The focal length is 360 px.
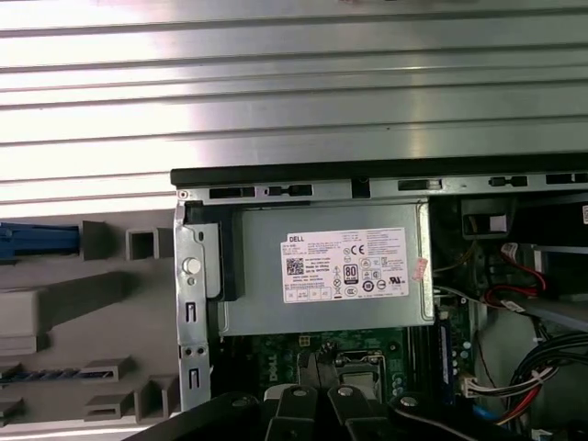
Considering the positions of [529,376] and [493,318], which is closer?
[529,376]

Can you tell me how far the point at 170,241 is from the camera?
0.362 meters

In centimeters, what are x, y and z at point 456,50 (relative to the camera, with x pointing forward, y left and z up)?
(38.9, -17.5, 18.8)

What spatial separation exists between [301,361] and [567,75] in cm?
41.5

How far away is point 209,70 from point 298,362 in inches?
12.37

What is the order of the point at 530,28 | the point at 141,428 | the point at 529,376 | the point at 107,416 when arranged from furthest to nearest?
1. the point at 530,28
2. the point at 141,428
3. the point at 107,416
4. the point at 529,376

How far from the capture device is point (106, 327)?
1.205 feet

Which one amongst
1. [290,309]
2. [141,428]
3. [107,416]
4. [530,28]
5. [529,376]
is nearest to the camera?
[290,309]

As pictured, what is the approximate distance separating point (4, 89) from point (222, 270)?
14.00 inches

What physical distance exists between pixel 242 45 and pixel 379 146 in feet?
0.596

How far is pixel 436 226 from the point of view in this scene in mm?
374

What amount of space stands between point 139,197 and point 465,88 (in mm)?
366

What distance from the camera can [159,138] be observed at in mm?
380

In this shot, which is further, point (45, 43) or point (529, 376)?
point (45, 43)

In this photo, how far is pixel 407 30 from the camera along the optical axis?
0.389 meters

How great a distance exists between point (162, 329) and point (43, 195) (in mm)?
188

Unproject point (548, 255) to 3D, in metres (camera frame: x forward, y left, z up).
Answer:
(0.373, -0.263, -0.033)

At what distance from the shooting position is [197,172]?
209 millimetres

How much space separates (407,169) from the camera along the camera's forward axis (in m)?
0.214

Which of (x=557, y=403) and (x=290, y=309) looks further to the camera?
(x=557, y=403)

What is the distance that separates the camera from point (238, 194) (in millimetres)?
213

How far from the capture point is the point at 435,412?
9.9 centimetres

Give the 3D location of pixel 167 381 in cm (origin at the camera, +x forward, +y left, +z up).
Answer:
(36.1, 12.6, -15.7)
